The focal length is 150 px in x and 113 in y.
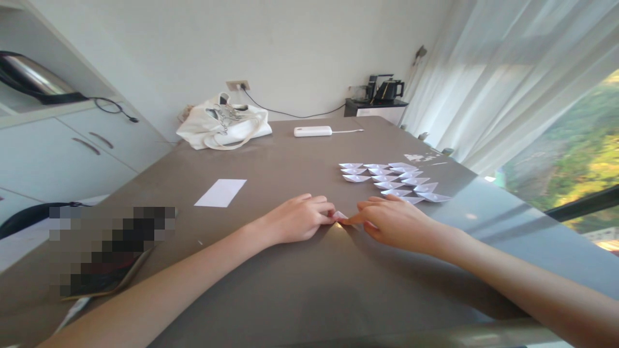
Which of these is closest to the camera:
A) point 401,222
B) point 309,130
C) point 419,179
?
point 401,222

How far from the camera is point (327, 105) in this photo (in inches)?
49.74

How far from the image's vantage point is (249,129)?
57.7 centimetres

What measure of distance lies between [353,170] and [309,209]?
212mm

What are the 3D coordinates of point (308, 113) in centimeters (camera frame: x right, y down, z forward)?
(-3.7, -68.9, 127.4)

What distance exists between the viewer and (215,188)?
36.8 centimetres

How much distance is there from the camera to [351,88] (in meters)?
1.236

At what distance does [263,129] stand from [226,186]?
351 millimetres

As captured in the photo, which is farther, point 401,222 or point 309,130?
point 309,130

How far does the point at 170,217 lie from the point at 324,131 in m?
0.563

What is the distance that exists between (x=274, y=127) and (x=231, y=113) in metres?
0.194

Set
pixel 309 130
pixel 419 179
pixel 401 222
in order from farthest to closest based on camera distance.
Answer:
pixel 309 130
pixel 419 179
pixel 401 222

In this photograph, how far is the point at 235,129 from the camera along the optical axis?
0.570 metres

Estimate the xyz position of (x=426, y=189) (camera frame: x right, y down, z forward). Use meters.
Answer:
(0.241, 0.040, 0.328)

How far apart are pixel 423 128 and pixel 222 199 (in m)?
1.581

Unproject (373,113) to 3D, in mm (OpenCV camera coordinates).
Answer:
(798, -1082, 2007)

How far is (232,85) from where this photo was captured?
3.754 feet

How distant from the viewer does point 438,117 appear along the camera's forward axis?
1.146 meters

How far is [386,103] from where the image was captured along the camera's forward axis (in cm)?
119.4

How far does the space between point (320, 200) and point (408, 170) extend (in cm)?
27.4

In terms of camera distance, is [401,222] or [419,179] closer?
[401,222]

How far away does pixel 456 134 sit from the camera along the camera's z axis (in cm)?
104.4
